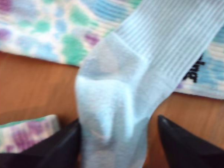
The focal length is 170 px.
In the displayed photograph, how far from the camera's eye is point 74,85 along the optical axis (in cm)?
14.4

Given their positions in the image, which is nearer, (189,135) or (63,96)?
(189,135)

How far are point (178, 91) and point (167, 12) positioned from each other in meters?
0.065

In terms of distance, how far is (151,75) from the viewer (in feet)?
0.407

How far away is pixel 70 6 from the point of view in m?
0.145

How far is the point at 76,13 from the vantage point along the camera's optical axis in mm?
146

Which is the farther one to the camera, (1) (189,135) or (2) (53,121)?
(2) (53,121)

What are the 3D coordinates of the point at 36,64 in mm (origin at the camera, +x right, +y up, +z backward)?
(-67, 17, -149)

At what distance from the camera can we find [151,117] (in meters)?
0.134

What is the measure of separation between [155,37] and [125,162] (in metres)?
0.096

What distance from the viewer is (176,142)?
0.098m

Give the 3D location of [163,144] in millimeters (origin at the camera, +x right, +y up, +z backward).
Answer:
(36, -43, -118)

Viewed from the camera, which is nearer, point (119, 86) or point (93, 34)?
point (119, 86)

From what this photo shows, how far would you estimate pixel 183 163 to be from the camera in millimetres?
90

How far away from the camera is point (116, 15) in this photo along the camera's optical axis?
144 mm

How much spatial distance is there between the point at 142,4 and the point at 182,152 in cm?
11.6

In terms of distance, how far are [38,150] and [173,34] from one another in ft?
0.396
